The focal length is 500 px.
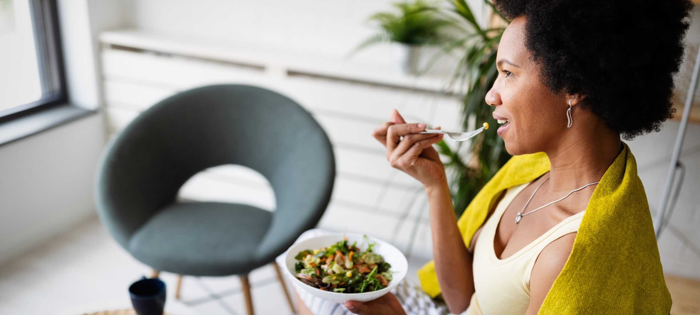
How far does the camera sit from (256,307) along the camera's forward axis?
6.60 feet

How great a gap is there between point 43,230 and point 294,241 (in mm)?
1451

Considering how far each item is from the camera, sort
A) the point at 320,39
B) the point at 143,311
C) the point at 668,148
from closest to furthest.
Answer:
the point at 143,311 < the point at 668,148 < the point at 320,39

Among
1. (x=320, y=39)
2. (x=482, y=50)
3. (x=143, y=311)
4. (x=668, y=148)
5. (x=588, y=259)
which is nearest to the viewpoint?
(x=588, y=259)

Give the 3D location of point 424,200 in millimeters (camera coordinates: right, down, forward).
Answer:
(327, 188, 2207)

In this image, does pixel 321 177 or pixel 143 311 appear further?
pixel 321 177

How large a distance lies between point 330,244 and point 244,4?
5.64ft

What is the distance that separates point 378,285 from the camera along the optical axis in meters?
1.02

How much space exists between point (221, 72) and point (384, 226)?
1080mm

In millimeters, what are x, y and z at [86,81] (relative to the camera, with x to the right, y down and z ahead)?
(-1339, -385, 2553)

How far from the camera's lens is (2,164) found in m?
2.05

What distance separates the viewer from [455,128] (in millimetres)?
2090

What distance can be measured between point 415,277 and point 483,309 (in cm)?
123

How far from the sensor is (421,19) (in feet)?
6.93

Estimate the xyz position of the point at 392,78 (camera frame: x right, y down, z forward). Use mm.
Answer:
(181, -333, 2125)

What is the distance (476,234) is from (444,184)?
0.19 m

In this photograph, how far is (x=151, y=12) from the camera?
2.67 m

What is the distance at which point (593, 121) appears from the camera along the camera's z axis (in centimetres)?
84

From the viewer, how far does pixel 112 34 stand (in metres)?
2.48

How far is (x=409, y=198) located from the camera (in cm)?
233

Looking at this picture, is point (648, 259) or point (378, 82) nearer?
point (648, 259)

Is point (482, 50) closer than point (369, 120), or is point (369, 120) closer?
point (482, 50)

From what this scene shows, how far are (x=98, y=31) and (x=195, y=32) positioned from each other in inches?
18.4
